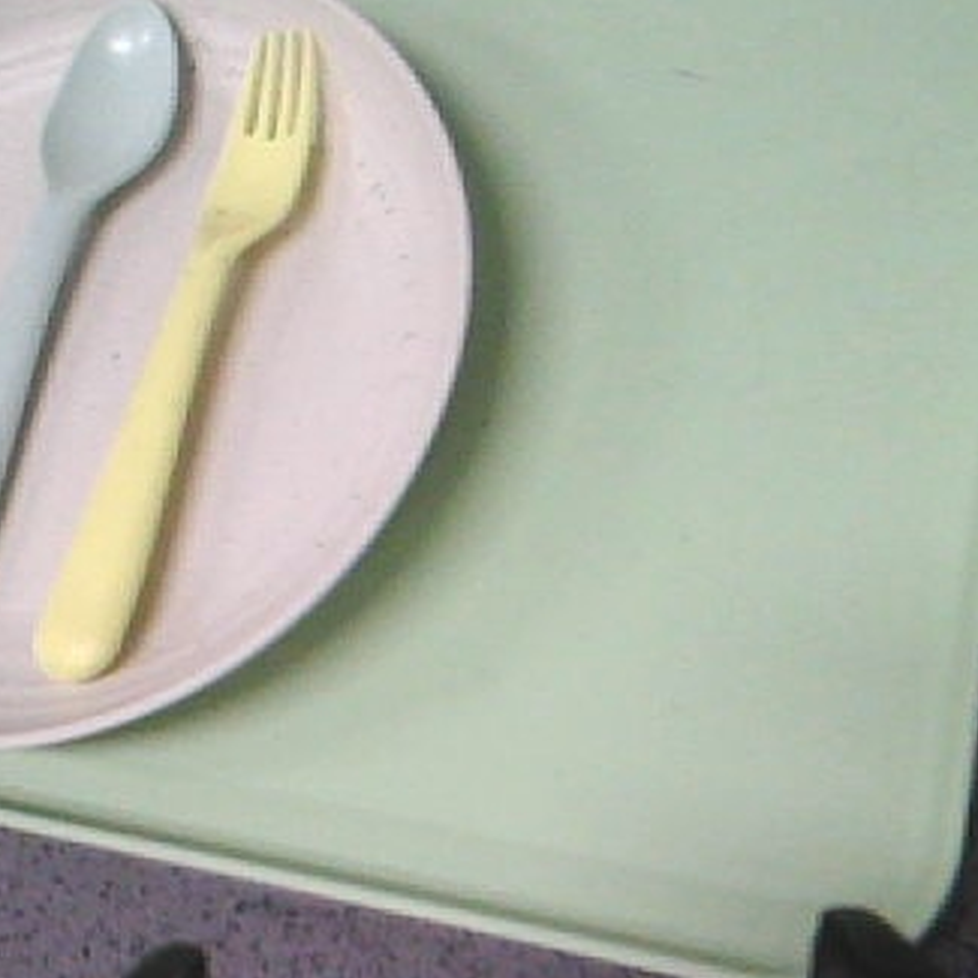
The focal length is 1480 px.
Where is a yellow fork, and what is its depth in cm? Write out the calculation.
Position in the image: (254, 194)
Edge pixels: (66, 679), (310, 38)
Size in pixels = √((310 − 66)² + (679 − 38)²) = 686 px
Actual size ≈ 16.3 cm
Depth = focal length × actual size / size in pixels = 1480 × 16.3 / 686 = 35.2 cm
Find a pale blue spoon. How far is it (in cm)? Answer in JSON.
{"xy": [106, 127], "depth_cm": 36.2}
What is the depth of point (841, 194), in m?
0.332
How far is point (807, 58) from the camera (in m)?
0.344
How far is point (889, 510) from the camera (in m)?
0.306
